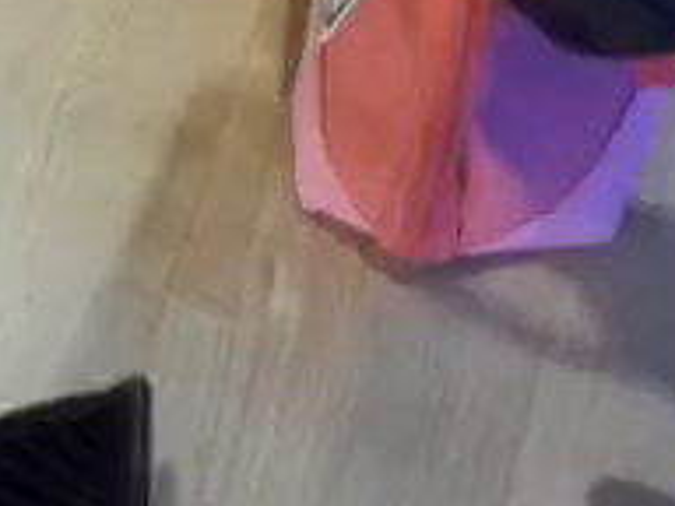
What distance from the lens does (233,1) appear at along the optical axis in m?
0.341

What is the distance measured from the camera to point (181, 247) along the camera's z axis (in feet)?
1.038

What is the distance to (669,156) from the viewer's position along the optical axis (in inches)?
13.04

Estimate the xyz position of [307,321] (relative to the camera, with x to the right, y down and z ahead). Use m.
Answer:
(-0.008, 0.017, 0.311)

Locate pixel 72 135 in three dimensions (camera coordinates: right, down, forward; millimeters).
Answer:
(-68, -30, 326)

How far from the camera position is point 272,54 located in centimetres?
33.6

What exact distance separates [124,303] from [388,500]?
79 mm

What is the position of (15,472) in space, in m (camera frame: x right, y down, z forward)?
(-0.042, 0.029, 0.162)

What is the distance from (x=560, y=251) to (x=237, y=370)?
0.273 ft

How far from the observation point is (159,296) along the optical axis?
31.1 cm

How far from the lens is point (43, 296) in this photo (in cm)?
31.0

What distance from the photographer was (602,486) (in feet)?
0.989

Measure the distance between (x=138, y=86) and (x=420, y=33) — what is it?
0.100m

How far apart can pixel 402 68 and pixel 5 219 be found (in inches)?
4.41

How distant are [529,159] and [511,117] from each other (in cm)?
1.6

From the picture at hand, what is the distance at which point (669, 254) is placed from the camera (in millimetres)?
322

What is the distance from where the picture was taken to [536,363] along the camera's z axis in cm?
31.1
